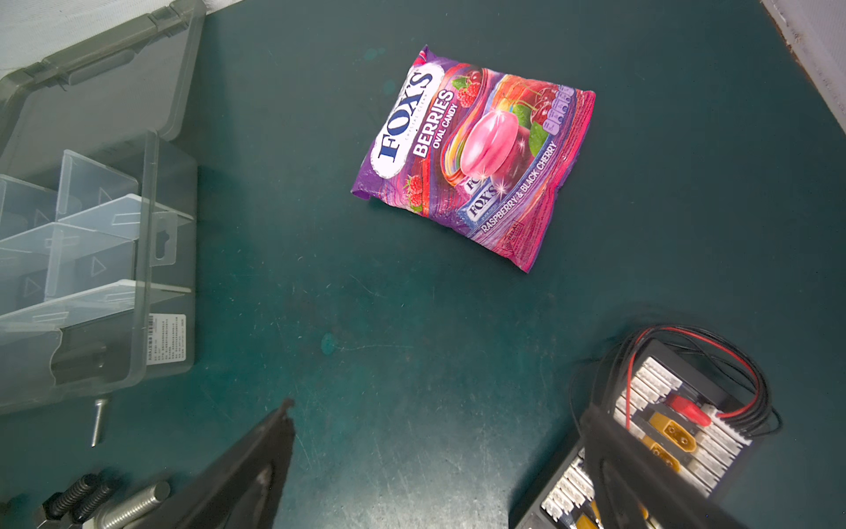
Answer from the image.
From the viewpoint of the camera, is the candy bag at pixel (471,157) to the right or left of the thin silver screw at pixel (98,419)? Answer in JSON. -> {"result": "right"}
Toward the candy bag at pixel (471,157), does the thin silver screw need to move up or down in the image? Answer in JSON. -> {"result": "up"}
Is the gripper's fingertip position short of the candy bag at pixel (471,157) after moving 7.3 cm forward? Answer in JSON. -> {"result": true}
